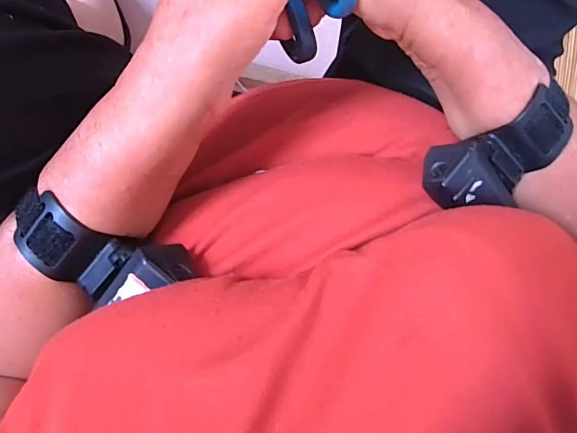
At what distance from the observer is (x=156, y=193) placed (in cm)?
23.1

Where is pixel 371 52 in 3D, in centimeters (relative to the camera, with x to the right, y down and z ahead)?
(6.3, -11.8, 33.9)

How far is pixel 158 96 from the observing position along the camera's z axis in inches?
7.70

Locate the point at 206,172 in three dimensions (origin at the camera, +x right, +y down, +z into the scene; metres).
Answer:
(-0.048, -0.026, 0.282)

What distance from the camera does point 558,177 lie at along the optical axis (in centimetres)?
24.2

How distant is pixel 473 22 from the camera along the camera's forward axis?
8.36 inches

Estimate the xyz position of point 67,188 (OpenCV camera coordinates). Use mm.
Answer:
(-102, -10, 208)

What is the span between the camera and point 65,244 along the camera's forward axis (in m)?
0.212

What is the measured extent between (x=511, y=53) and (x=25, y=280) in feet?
0.892

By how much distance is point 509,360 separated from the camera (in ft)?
0.542

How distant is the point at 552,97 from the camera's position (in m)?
0.231

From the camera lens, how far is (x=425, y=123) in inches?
12.27

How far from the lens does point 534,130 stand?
23.1 cm
